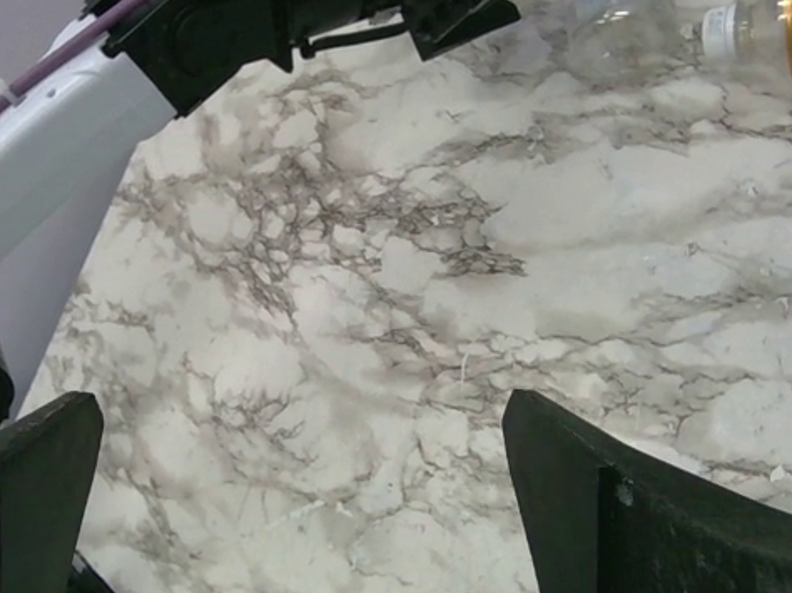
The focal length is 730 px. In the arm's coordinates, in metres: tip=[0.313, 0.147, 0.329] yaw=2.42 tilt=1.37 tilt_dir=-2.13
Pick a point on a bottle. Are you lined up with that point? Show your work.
Bottle: pixel (624, 24)
Spot straight below the gripper: (693, 546)
Gap right in the picture ≈ 0.033 m (as if seen from straight overhead; perspective puts the point's pixel left of the landing spot)
Gap up in the picture ≈ 0.320 m
Picture right, in the arm's axes = (cos(yaw), sin(yaw)) = (cos(2.42), sin(2.42)) = (-0.751, 0.661)
Picture up, in the arm's axes = (-sin(yaw), cos(yaw)) = (-0.661, -0.751)
Move = gap right × picture right + gap up × picture up = 0.033 × (-0.751, 0.661) + 0.320 × (-0.661, -0.751) = (-0.236, -0.219) m
Target = tip + move = (0.313, 0.147) + (-0.236, -0.219) = (0.077, -0.072) m
Distance to move = √((-0.236)² + (-0.219)²) = 0.322 m
Lined up (within 0.02 m)? 0.322 ≥ 0.02, so no
